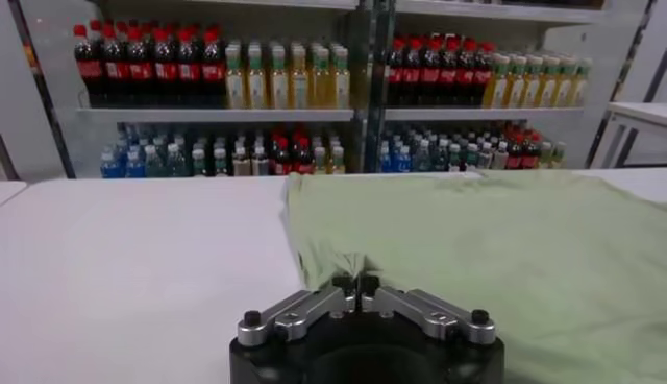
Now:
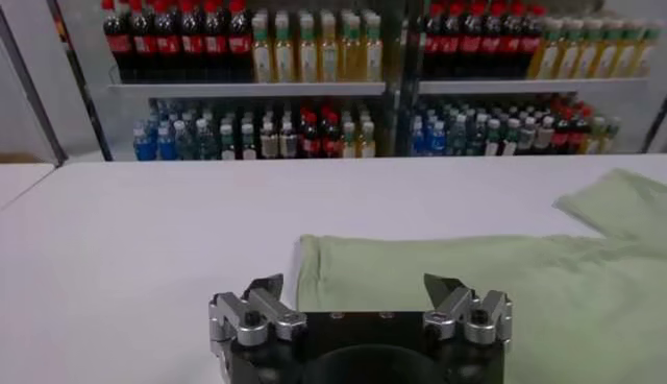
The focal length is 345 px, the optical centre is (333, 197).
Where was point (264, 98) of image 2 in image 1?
[236, 124]
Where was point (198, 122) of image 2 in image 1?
[169, 147]
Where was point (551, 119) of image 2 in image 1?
[505, 144]
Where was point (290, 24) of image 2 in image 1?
[262, 54]
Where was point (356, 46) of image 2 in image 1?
[326, 75]
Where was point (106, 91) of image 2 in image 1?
[74, 115]
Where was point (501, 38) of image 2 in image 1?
[457, 70]
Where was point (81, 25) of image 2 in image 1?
[50, 50]
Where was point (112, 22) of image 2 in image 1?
[83, 48]
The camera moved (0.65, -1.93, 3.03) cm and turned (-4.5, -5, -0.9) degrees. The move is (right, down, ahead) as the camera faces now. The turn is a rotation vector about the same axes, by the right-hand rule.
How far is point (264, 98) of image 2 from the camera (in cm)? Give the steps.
In image 1: (236, 124)
Lens distortion: small
Without the rotation = (236, 124) rotated by (4.5, 5, 0.9) degrees = (268, 96)
Parallax in x = 268 - 264 = 4 px, too small to triangulate
Estimated depth ≈ 136.7 cm
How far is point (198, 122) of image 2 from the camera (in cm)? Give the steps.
In image 1: (169, 147)
Lens distortion: small
Without the rotation = (169, 147) rotated by (4.5, 5, 0.9) degrees = (203, 119)
Parallax in x = 203 - 198 = 5 px, too small to triangulate
Estimated depth ≈ 118.7 cm
